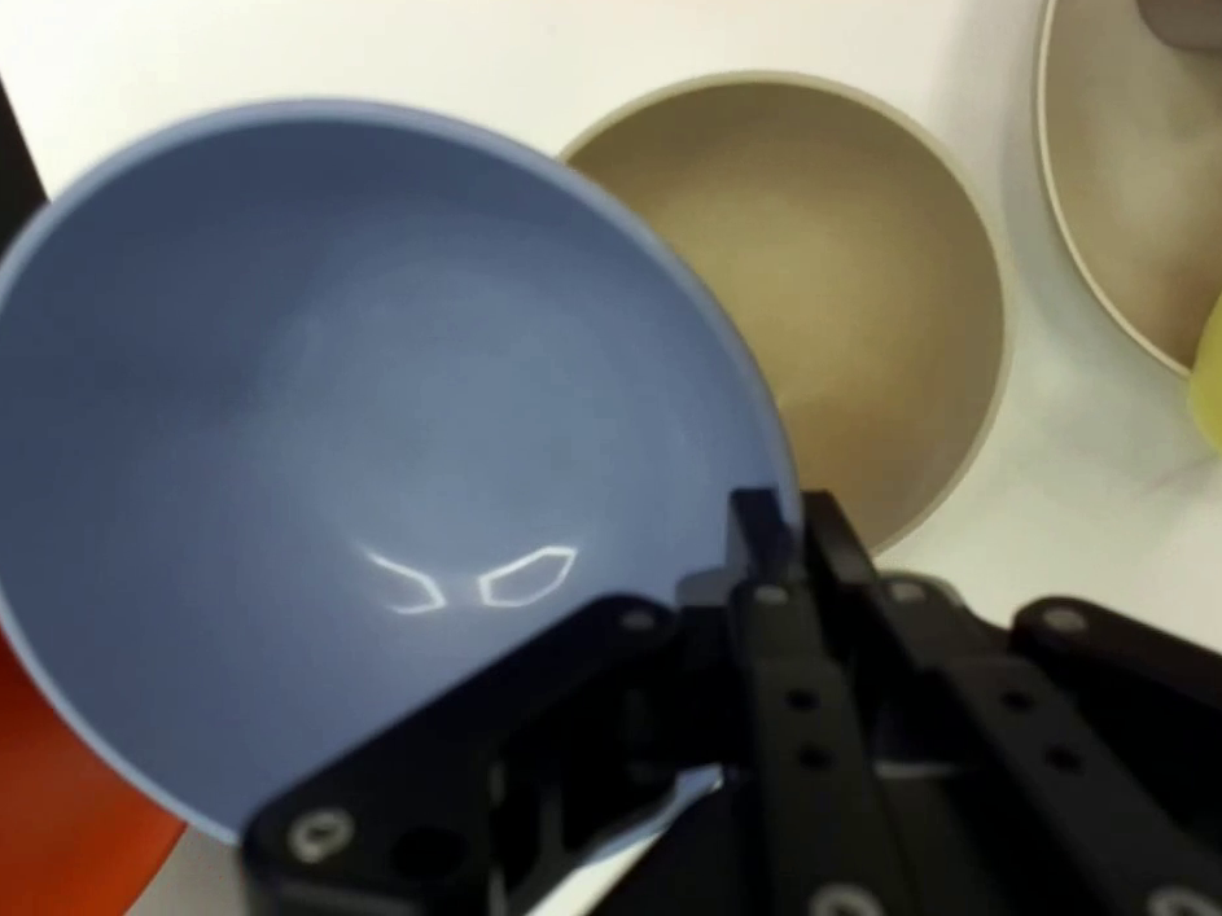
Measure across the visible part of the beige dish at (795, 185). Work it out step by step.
Real size ≈ 13.3 cm
Edge pixels: (700, 80), (972, 454)
Size in pixels = √((972 - 700)² + (454 - 80)²) = 462 px
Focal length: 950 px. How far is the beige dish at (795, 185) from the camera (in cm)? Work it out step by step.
Distance from the camera = focal length × real size / size in pixels = 950 × 13.3 / 462 = 27.3 cm
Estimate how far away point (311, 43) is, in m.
0.309
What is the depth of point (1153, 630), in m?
0.120
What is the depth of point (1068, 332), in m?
0.338
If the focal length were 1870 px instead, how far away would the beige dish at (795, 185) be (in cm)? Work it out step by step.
Distance from the camera = focal length × real size / size in pixels = 1870 × 13.3 / 462 = 53.8 cm
